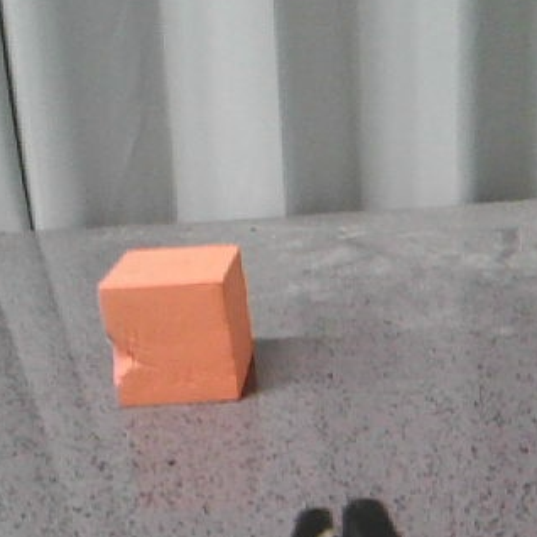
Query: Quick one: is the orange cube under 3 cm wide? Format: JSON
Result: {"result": false}
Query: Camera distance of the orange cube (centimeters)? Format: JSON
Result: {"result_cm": 38.5}
